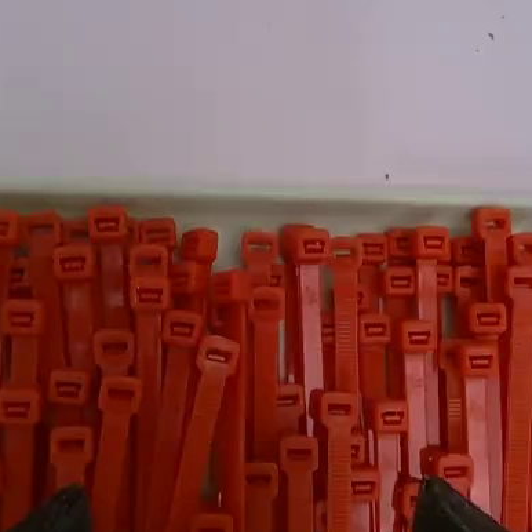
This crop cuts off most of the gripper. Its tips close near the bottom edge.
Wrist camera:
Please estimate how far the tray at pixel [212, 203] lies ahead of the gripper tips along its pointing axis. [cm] 6.8
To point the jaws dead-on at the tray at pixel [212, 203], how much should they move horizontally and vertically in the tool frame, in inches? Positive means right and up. (-0.4, 1.5)
